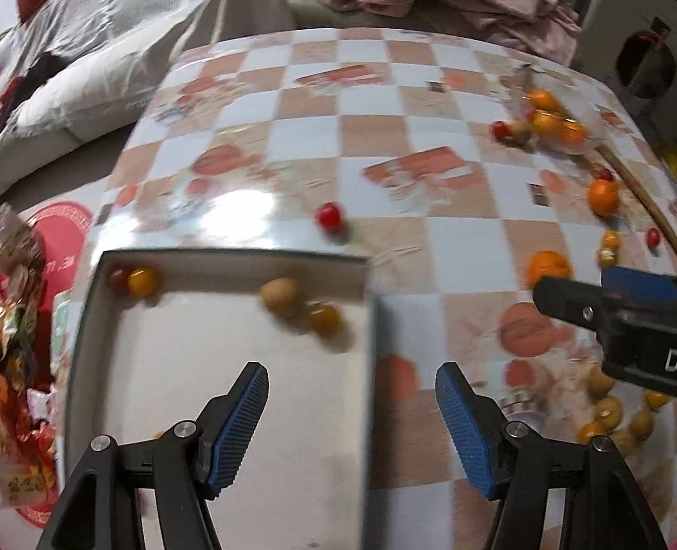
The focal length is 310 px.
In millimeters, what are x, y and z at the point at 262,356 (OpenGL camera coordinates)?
(-49, -52, -189)

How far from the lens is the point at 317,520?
0.144 m

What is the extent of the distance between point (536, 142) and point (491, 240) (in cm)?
16.3

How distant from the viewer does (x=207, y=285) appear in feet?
0.693

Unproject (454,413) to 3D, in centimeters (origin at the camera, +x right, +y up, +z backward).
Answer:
(3.8, -4.5, -9.0)

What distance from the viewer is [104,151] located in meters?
1.085

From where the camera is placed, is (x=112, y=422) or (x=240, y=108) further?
(x=240, y=108)

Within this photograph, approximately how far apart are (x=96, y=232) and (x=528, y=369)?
15.63 inches

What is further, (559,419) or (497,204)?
(497,204)

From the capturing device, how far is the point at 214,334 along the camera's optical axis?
19.6 cm

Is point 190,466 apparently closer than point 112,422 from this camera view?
Yes

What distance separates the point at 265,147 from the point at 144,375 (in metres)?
0.219

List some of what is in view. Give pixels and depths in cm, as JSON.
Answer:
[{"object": "yellow tomato", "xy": [324, 319], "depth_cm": 18.2}, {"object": "brown fruit", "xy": [281, 296], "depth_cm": 18.3}, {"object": "box", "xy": [97, 325], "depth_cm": 18.5}]

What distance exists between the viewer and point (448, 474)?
0.157m

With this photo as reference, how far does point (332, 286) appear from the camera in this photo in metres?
0.207

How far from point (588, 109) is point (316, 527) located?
49.2cm

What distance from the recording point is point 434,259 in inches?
8.52

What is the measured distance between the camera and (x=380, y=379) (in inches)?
7.28
